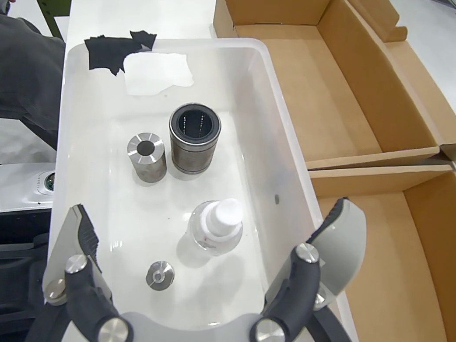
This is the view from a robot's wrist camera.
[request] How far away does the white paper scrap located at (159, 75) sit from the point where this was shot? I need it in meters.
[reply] ~0.232 meters
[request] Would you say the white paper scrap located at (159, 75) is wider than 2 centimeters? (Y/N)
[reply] Y
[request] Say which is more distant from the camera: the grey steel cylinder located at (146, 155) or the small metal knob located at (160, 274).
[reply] the grey steel cylinder
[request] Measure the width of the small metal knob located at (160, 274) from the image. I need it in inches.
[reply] ~0.9 inches
